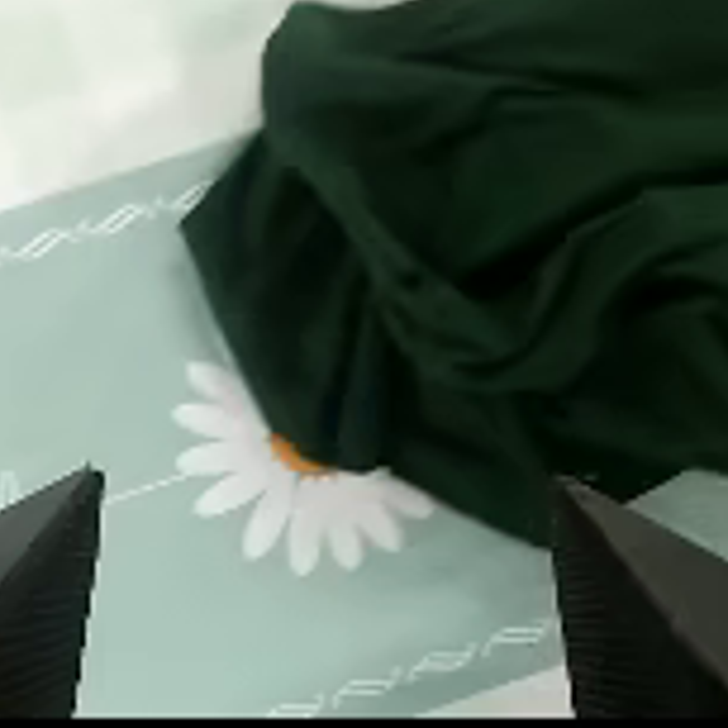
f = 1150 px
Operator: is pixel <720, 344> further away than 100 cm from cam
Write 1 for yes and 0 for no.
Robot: 0
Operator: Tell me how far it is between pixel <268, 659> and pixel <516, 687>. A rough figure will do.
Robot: about 11 cm
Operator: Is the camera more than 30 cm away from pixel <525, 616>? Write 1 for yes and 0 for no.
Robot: 1
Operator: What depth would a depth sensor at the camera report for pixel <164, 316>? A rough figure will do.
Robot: about 48 cm
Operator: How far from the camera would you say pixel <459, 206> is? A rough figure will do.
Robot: about 49 cm
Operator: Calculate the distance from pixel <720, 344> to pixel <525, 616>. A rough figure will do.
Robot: about 14 cm
